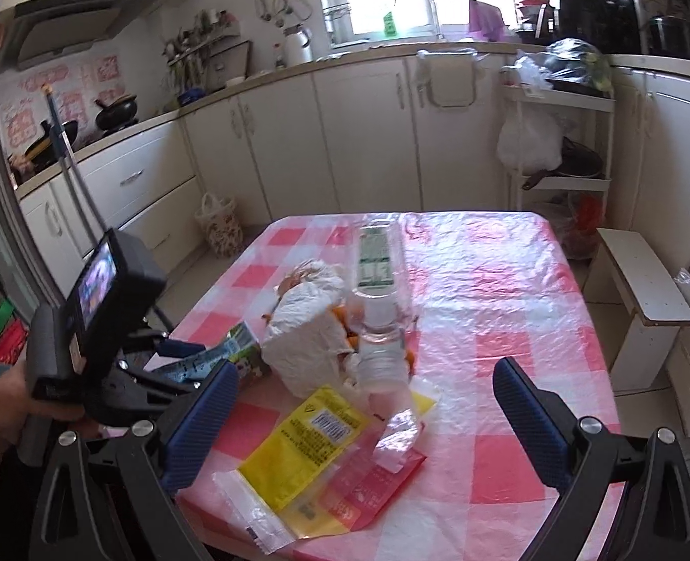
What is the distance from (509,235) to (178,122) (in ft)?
5.14

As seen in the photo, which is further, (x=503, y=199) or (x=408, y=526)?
(x=503, y=199)

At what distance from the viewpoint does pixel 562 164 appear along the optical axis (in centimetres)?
76.5

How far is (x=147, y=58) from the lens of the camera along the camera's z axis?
4.308 feet

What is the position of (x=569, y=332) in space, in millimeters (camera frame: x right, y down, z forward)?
(216, 52, 241)

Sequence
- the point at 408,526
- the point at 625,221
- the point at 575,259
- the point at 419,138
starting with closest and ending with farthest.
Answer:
the point at 408,526, the point at 625,221, the point at 575,259, the point at 419,138

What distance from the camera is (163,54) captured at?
1.39 metres

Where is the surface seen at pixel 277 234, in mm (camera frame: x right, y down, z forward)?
(-110, -74, 495)

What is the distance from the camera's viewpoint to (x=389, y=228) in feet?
0.96

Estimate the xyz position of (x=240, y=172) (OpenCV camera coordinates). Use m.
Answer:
(-0.520, -0.524, 1.408)

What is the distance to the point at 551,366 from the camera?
21.9 cm

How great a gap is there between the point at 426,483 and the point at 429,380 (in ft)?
0.30

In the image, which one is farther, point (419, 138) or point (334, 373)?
point (419, 138)

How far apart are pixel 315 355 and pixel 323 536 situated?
145 mm

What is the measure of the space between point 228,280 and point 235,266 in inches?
1.28

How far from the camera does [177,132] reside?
50.03 inches

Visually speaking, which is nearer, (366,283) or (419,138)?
(366,283)

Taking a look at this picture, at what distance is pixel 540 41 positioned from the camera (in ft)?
2.37

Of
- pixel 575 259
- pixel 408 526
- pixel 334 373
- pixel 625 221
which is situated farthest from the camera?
pixel 575 259

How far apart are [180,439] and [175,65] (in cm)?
219.4

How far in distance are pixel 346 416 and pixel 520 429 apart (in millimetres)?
154

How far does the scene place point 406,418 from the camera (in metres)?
0.21

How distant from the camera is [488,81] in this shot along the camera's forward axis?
0.84 meters
